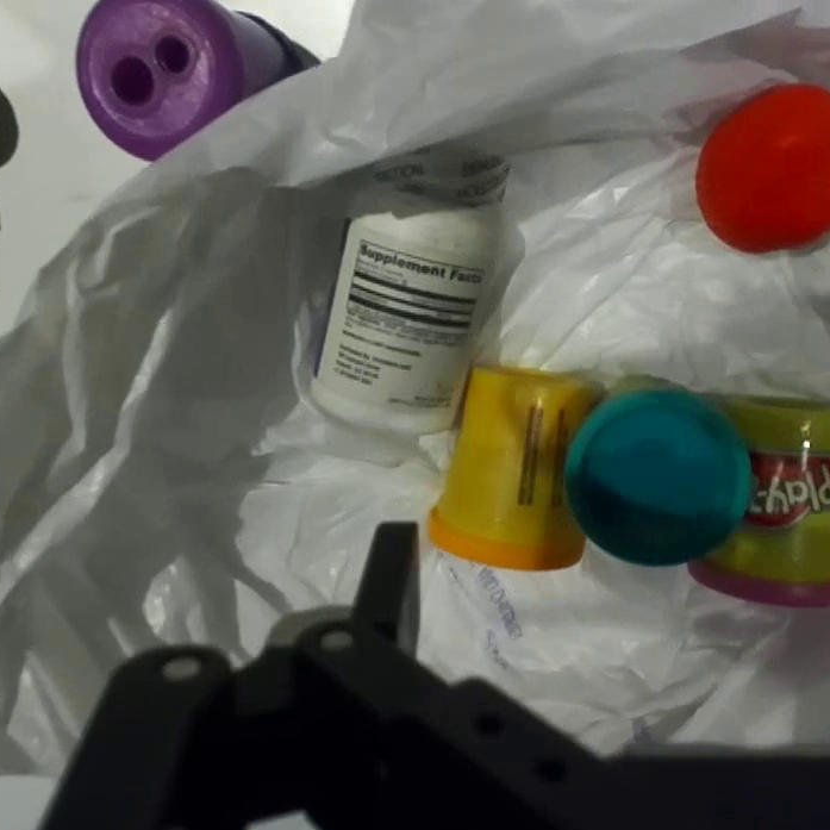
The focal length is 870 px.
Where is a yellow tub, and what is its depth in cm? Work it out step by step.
Position in the image: (519, 459)
Edge pixels: (502, 568), (524, 369)
Span in pixels = √((524 - 502)² + (568 - 369)²) = 200 px
Actual span ≈ 5.9 cm
Depth = focal length · actual span / span in pixels = 870 · 5.9 / 200 = 25.7 cm
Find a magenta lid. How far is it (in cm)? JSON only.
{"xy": [777, 586], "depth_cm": 25.3}
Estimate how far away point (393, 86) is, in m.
0.186
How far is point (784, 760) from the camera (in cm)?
9.6
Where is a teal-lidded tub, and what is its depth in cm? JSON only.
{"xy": [657, 475], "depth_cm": 24.3}
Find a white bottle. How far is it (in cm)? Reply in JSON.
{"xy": [404, 320], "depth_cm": 24.5}
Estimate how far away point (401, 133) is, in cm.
18.7
